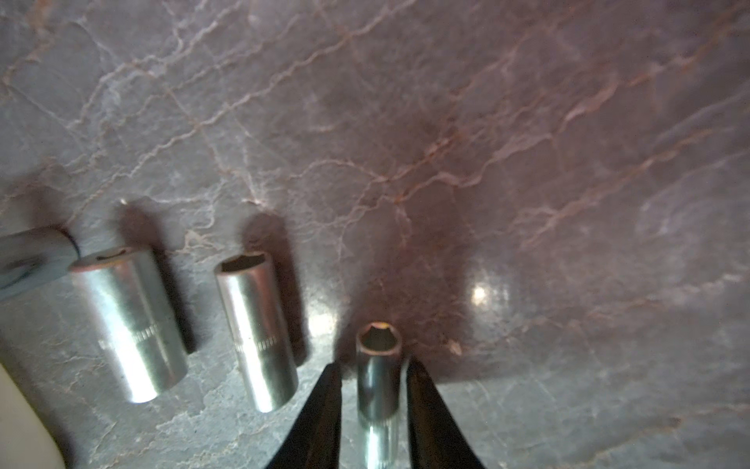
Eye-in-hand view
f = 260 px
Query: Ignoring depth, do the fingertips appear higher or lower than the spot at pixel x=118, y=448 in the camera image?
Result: higher
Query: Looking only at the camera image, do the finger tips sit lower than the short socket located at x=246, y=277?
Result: yes
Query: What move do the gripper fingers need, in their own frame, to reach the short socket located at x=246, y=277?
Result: 1.4 inches to the left / 1.7 inches up / 0.0 inches back
